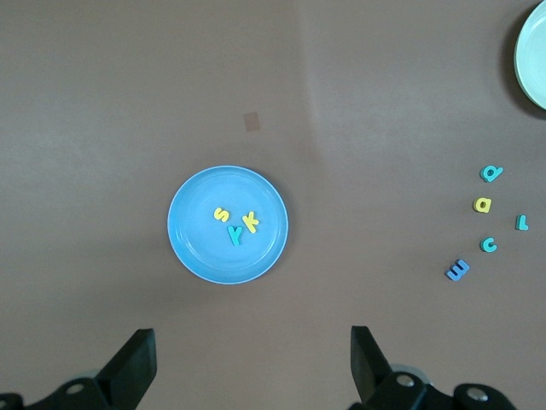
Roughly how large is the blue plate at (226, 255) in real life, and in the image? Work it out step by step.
True size ≈ 19.8 cm
Edges: (167, 225), (287, 225)
Size in the image = 287 - 167 = 120 px
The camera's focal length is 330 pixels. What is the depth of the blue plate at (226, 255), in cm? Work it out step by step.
Depth = focal length * true size / size in the image = 330 * 19.8 / 120 = 54.5 cm
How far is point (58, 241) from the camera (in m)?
0.566
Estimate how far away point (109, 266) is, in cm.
57.2
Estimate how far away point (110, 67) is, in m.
0.535
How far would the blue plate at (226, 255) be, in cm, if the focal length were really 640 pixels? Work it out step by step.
Depth = focal length * true size / size in the image = 640 * 19.8 / 120 = 105.6 cm
